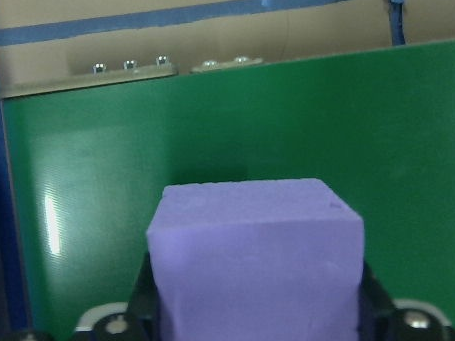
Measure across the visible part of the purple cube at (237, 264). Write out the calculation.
Real span ≈ 6.1 cm
Opposite edges: (152, 264), (362, 264)
Span in pixels = 362 − 152 = 210 px
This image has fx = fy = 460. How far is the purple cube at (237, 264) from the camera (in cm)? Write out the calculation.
Distance = focal length × real span ÷ span in pixels = 460 × 6.1 ÷ 210 = 13.4 cm
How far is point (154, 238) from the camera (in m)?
0.134
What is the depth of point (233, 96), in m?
0.205
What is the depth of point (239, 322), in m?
0.136
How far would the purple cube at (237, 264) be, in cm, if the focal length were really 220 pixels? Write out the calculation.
Distance = focal length × real span ÷ span in pixels = 220 × 6.1 ÷ 210 = 6.4 cm
